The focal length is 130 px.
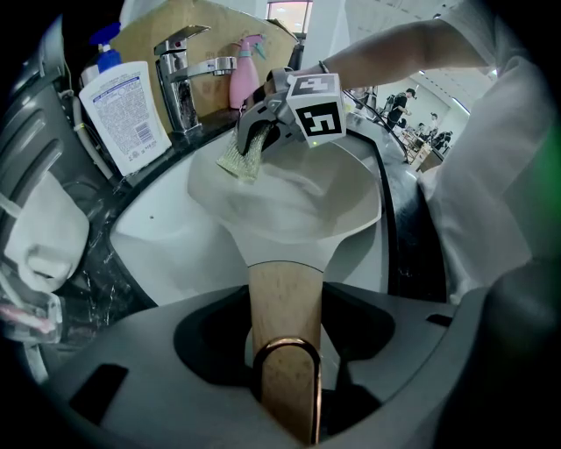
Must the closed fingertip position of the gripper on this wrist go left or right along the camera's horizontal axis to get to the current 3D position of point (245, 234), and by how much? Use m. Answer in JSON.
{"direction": "left", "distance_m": 0.039}

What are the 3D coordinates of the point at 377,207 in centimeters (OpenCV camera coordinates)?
(12.6, -1.9, 15.5)

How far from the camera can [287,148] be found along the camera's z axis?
0.926 feet

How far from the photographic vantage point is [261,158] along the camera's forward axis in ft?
0.877

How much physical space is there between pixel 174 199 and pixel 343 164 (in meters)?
0.301

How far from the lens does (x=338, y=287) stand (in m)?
0.073

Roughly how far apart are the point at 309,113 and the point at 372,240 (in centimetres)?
17.1

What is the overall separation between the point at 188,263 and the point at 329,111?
24.8 cm

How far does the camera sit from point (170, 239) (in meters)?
0.146

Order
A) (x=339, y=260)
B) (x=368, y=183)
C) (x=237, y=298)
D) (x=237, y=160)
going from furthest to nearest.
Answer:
1. (x=237, y=160)
2. (x=368, y=183)
3. (x=339, y=260)
4. (x=237, y=298)

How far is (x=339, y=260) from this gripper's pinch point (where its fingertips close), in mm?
48

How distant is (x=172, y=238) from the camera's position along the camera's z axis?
14.8 cm

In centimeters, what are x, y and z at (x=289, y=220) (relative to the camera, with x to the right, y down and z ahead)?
(1.3, -0.1, 23.9)

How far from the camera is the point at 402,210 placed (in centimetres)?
14.2

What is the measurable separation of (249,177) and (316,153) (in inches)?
6.11

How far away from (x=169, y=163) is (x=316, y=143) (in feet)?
0.745

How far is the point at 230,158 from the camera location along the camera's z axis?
9.37 inches

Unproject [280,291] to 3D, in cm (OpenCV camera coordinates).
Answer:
(-0.1, 4.4, 7.7)

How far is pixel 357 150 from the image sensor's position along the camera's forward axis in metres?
0.256

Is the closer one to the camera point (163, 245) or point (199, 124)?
point (163, 245)

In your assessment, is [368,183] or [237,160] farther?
[237,160]

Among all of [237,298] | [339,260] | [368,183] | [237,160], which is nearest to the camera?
[237,298]

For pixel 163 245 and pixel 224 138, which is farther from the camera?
pixel 224 138

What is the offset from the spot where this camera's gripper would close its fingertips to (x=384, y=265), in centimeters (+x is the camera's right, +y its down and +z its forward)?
(9.8, -0.8, 0.4)

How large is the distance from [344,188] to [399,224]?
0.126 metres

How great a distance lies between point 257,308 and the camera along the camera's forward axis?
0.070m

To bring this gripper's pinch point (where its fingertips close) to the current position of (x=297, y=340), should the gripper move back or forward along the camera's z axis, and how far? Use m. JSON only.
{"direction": "back", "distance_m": 0.054}
